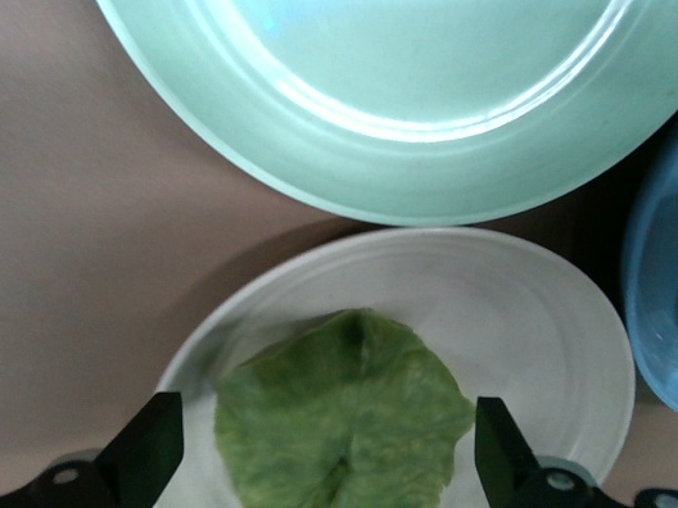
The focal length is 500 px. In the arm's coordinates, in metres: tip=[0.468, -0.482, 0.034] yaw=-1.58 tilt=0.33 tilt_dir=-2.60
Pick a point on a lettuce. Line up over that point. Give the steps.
Lettuce: pixel (344, 421)
Where the gripper would land: (320, 369)
Offset right in the picture ≈ 0.008 m
Offset up in the picture ≈ -0.026 m
Picture right, in the arm's axes = (cos(yaw), sin(yaw)) = (cos(-1.58), sin(-1.58)) = (-0.009, -1.000)
Picture up, in the arm's axes = (-sin(yaw), cos(yaw)) = (1.000, -0.009)
Move = offset right × picture right + offset up × picture up = 0.008 × (-0.009, -1.000) + (-0.026) × (1.000, -0.009) = (-0.026, -0.008) m
Target = tip + move = (0.468, -0.482) + (-0.026, -0.008) = (0.442, -0.490) m
Length of the move = √((-0.026)² + (-0.008)²) = 0.027 m
Already lined up (within 0.02 m)? 0.027 ≥ 0.02, so no
